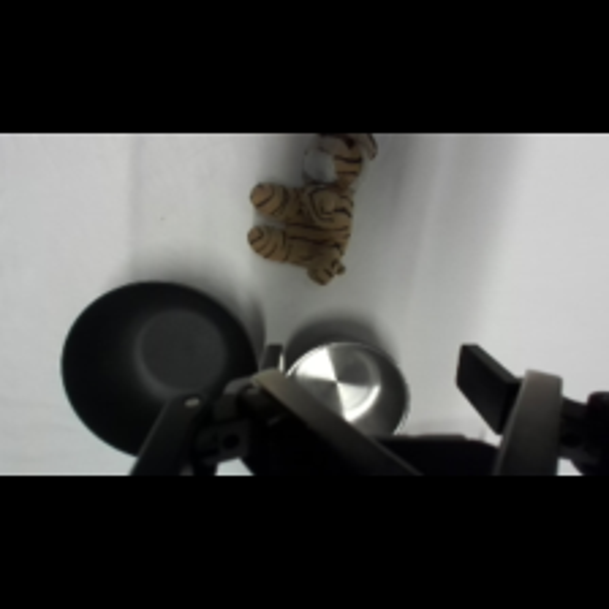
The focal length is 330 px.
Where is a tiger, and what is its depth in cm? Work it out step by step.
Location: (305, 218)
Edge pixels: (256, 185), (353, 211)
Apparent size = √((353 − 256)² + (211 − 185)²) = 100 px
True size ≈ 9.2 cm
Depth = focal length × true size ÷ apparent size = 330 × 9.2 ÷ 100 = 30.4 cm
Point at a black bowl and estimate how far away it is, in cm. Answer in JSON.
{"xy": [150, 357], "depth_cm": 35.5}
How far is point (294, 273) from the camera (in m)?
0.35
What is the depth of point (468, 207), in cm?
34.4
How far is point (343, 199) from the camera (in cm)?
28.2
